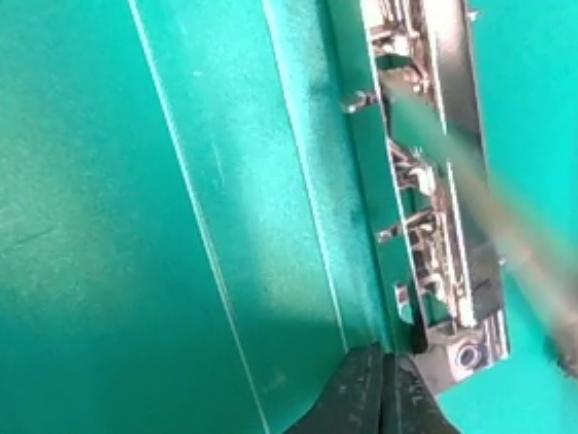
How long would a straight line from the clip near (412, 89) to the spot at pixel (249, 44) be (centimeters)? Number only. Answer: 2.8
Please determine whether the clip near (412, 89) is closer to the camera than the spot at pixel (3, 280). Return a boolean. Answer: false
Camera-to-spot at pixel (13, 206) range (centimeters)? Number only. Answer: 11.1
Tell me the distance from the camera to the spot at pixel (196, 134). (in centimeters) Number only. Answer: 12.1
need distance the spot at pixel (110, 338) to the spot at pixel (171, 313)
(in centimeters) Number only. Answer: 1.0
